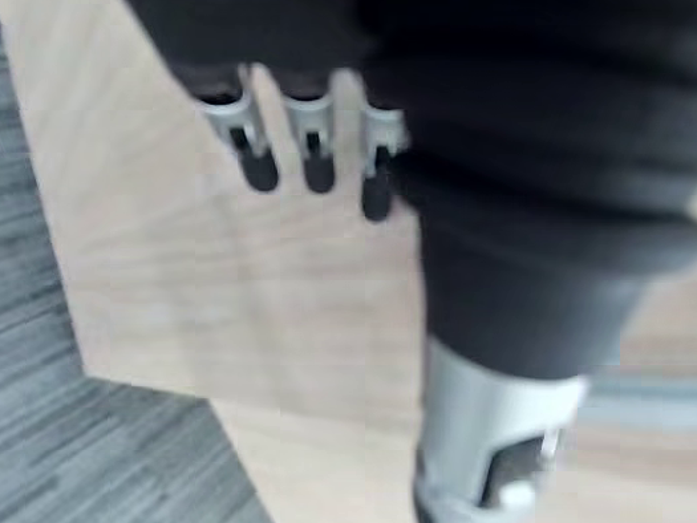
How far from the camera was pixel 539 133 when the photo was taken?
0.126 ft

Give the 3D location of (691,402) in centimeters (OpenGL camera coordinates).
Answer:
(16.7, -6.9, -18.4)

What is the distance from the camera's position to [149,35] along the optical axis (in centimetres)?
7.3

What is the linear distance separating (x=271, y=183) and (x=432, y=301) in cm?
14.2

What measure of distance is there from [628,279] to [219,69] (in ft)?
0.284

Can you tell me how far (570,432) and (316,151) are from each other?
0.221 m

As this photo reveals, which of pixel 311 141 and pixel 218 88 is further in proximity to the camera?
pixel 311 141

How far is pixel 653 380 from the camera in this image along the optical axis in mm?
191

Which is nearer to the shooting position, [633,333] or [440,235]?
[440,235]

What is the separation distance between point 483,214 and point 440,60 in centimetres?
2.1

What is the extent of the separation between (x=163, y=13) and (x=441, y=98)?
0.152 feet

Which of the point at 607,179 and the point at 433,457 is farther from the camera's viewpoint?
the point at 433,457

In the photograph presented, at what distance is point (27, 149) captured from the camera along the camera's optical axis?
0.541 meters

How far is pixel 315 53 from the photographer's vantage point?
2.52 inches

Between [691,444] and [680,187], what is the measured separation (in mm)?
235

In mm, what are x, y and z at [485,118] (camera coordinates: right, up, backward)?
(14, 15, -41)

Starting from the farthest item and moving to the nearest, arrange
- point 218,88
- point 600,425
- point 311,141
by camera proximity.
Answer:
point 600,425 > point 311,141 > point 218,88

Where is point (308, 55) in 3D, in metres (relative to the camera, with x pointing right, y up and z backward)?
(-0.007, 0.036, -0.071)

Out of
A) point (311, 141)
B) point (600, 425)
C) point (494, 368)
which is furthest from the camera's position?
point (600, 425)

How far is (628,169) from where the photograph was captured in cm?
3.6

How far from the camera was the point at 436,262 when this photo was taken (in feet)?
0.197

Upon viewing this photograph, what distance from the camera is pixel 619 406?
20.8cm

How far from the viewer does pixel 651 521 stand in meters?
0.222
